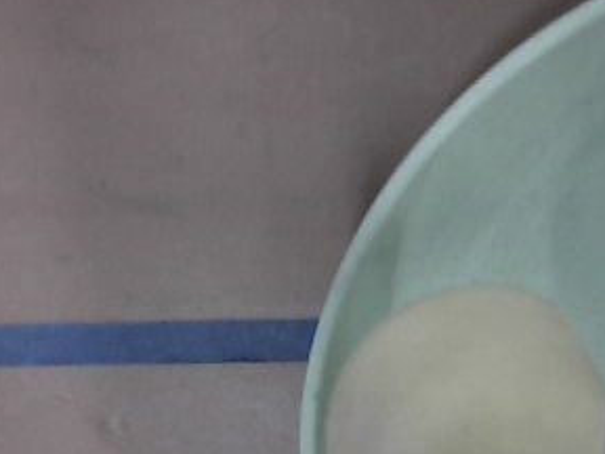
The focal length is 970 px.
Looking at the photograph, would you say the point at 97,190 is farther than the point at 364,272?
Yes

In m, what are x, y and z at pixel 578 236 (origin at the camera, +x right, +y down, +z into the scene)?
(0.054, 0.002, 0.187)

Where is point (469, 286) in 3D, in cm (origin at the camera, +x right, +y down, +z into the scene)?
(3.2, 1.1, 18.4)

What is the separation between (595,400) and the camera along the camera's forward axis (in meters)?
0.171

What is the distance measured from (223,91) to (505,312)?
0.070m

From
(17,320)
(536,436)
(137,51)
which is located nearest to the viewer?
(536,436)

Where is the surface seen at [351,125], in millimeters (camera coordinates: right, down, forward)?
(10, -20, 191)

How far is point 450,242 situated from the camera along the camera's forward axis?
0.610ft

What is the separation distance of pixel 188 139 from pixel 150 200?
16 mm

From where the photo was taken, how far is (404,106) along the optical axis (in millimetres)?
188

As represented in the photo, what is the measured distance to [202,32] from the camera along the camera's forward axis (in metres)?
0.191

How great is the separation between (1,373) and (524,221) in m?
0.120

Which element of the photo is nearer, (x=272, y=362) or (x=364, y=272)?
(x=364, y=272)

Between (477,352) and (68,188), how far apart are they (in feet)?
0.302

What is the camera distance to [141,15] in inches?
7.55

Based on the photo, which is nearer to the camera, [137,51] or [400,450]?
[400,450]

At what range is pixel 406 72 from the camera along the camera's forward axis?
0.186 m

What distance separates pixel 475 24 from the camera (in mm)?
181

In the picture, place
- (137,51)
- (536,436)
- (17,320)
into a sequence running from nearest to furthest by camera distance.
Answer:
(536,436) < (137,51) < (17,320)

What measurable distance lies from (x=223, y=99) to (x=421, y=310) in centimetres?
5.7

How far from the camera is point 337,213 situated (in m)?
0.197

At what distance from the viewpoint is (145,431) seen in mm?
221

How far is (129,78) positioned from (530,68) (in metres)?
0.081
